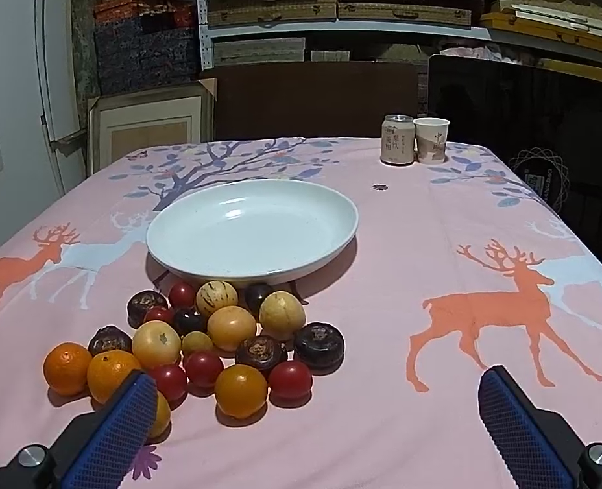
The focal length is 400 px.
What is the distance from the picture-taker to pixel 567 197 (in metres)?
1.431

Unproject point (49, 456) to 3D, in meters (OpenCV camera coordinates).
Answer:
(-0.054, 0.044, 0.063)

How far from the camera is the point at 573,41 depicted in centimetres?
119.1

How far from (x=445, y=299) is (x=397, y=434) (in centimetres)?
17.1

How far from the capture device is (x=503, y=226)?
50.4 cm

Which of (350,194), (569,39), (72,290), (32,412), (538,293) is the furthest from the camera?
(569,39)

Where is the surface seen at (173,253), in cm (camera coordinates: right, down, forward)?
(-15.3, 1.1, 46.3)

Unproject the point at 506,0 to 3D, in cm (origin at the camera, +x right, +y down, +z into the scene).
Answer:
(83.2, -102.2, 126.5)

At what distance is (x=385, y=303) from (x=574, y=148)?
4.901 feet

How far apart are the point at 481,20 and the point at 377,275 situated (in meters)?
1.464

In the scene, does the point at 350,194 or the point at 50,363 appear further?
the point at 350,194

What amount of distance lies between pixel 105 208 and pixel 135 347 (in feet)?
1.297

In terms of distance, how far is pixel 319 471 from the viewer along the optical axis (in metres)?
0.225

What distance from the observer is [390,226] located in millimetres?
526

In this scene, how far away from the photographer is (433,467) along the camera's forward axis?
0.713 ft

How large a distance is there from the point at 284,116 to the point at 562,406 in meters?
1.519

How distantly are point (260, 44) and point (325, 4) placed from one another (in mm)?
325

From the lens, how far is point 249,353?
303 millimetres

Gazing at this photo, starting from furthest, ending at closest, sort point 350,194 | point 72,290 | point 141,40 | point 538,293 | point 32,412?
1. point 141,40
2. point 350,194
3. point 72,290
4. point 538,293
5. point 32,412

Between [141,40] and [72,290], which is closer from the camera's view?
[72,290]

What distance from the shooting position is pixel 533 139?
4.475ft

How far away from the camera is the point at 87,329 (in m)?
0.356

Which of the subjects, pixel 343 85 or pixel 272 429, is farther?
pixel 343 85
